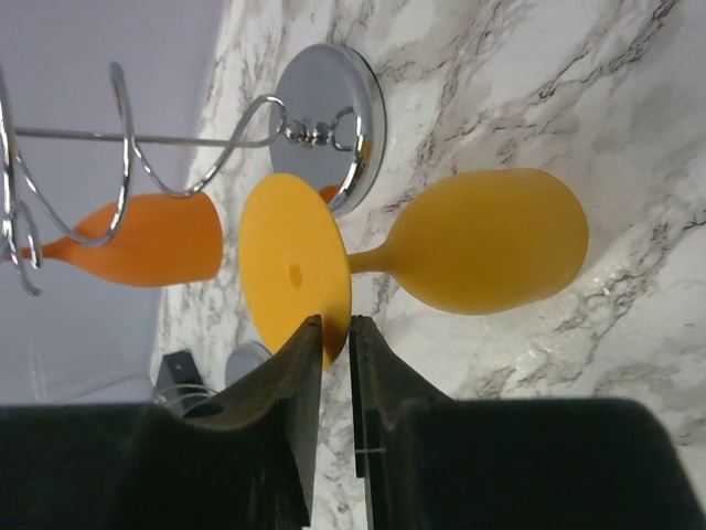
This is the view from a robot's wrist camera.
Give me the range from the camera to the point at (687, 474).
1. 151 mm
2. 214 mm
2. 214 mm
Camera-to-point at (285, 72) range?
1. 1707 mm
2. 815 mm
3. 389 mm
4. 3575 mm
3. 389 mm
Judge whether the point at (307, 73) lies more than 200 mm away from the camera.
1. Yes
2. No
1. Yes
Tell me how far into the scene the point at (595, 125) sits, measured from the camera.
1. 224 mm
2. 116 mm
1. 224 mm
Camera-to-point at (633, 25) range?
1. 97 mm
2. 205 mm
2. 205 mm
How far from the point at (307, 73) is the point at (285, 72)?
1. 61 mm
2. 101 mm
3. 37 mm
4. 167 mm
3. 37 mm
